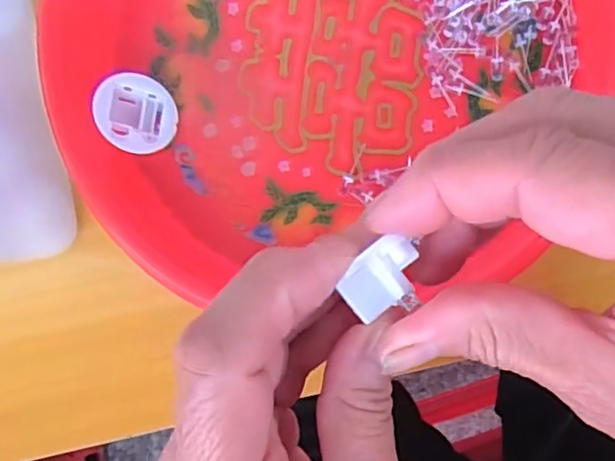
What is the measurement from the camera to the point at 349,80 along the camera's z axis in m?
0.284

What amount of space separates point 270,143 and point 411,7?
86 mm

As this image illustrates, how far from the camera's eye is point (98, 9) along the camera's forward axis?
299 mm

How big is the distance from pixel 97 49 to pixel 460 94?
6.35 inches

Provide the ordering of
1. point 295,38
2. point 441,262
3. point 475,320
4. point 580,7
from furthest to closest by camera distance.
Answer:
point 295,38, point 580,7, point 441,262, point 475,320

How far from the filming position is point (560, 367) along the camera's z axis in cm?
12.8

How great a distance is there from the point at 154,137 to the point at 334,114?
8.2cm

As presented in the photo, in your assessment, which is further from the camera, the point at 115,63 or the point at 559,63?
the point at 115,63

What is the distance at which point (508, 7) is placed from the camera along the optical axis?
268 mm

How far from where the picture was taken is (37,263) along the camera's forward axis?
310 mm

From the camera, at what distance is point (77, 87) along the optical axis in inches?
11.68

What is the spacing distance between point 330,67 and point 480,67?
0.067m

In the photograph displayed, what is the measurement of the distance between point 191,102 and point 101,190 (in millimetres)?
57

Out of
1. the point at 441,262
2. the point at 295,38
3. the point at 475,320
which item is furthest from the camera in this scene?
the point at 295,38

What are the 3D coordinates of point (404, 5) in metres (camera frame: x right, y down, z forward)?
(0.045, -0.098, 0.281)

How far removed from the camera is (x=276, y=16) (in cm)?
29.5

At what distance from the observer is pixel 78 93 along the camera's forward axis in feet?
0.975

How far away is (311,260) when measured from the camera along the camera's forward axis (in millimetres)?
141

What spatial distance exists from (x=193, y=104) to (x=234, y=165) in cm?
3.4

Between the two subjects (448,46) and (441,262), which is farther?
(448,46)

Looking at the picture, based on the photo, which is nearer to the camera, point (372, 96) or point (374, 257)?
point (374, 257)

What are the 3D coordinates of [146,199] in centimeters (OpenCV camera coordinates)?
(-7.0, -1.2, 29.7)

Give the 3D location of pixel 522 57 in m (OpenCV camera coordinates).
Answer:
(0.096, -0.076, 0.266)
